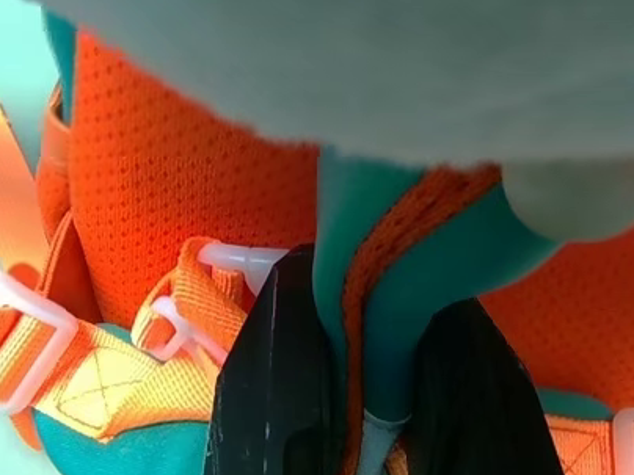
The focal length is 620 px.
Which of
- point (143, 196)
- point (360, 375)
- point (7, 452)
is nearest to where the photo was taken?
point (360, 375)

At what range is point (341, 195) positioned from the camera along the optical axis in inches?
3.30

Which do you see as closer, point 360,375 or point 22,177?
point 360,375

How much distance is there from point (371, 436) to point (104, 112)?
0.083 metres

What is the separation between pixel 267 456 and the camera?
7.5 centimetres

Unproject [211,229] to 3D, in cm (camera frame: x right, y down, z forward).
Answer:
(-2.3, -0.2, 13.4)

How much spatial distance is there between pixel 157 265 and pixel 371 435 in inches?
2.52

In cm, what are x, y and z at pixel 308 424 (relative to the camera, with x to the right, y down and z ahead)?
(-0.1, 2.4, 7.8)

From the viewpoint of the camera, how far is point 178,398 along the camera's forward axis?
12.4 cm

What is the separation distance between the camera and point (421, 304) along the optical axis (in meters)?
0.089

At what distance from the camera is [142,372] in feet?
0.427

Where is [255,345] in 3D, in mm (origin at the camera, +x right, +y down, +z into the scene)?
(-9, 16, 91)

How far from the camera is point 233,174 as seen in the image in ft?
0.411

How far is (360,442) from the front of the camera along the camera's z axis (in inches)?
4.07

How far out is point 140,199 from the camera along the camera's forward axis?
0.136 metres

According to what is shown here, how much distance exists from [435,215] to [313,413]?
3.0 cm

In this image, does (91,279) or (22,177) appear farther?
(22,177)

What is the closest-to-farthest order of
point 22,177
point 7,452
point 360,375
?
point 360,375
point 7,452
point 22,177

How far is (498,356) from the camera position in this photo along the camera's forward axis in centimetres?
9.1

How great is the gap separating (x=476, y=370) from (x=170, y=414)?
6.6 centimetres

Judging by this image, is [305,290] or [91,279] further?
[91,279]

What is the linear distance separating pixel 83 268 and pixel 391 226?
93 mm

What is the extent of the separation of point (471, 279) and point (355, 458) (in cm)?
4.0
